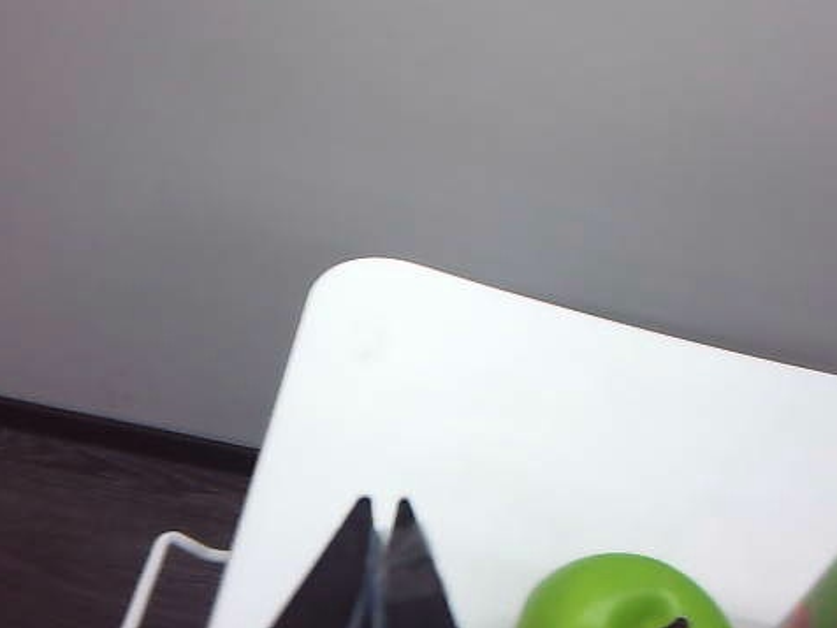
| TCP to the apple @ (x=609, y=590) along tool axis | 4.3 inches |
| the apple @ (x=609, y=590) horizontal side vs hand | right |
